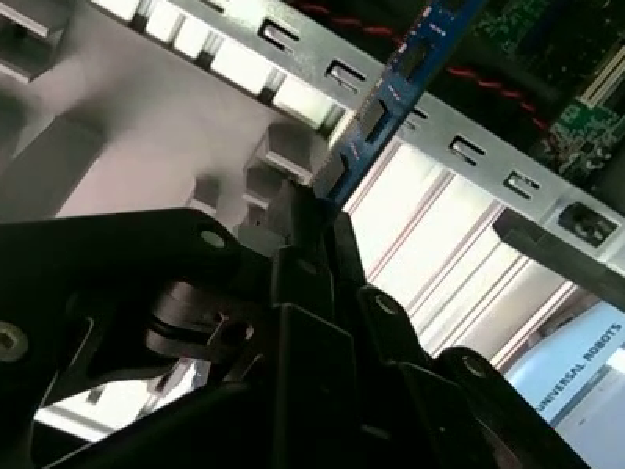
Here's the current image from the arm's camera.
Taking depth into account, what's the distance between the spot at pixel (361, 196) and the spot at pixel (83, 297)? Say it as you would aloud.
twelve inches
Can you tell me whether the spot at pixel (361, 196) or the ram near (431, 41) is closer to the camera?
the ram near (431, 41)
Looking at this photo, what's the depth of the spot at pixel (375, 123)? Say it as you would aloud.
six inches
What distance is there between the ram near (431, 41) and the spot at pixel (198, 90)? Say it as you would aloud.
nine inches
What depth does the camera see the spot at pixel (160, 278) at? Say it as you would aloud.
four inches
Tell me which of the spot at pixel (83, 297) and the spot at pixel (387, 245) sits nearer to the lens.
the spot at pixel (83, 297)
